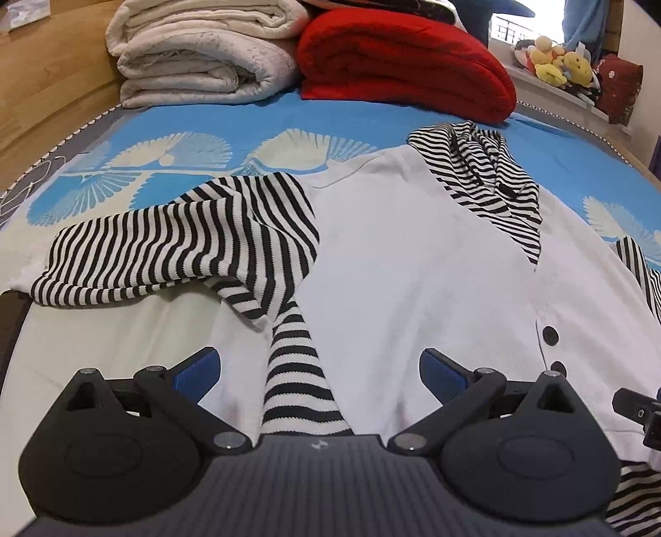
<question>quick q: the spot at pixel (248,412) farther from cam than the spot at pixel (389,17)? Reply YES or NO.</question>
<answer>NO.</answer>
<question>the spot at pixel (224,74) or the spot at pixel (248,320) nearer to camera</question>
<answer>spot at pixel (248,320)</answer>
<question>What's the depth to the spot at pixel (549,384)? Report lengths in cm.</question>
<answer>7.4</answer>
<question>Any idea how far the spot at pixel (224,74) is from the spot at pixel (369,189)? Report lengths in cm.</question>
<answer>57.6</answer>
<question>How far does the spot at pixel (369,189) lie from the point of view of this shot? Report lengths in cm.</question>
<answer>38.1</answer>
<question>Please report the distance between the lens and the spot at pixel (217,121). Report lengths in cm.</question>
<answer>59.6</answer>
